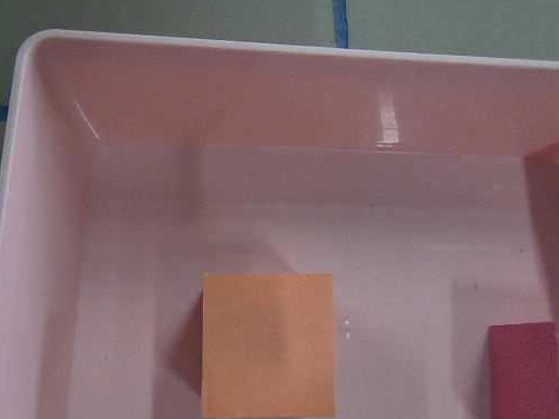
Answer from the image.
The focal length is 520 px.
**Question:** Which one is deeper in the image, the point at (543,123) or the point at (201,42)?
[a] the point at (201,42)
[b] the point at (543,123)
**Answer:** b

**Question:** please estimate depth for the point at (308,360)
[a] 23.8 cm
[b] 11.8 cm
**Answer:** a

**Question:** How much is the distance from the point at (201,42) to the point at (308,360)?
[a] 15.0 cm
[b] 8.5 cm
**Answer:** a

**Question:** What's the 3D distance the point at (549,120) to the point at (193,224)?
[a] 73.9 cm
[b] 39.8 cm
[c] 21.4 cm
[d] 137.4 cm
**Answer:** c

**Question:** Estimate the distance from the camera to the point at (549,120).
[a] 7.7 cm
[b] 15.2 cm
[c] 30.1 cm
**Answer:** c

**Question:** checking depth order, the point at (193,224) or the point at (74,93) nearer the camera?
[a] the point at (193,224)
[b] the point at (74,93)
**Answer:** b

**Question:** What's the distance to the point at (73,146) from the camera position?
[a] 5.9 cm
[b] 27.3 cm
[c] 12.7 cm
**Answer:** b

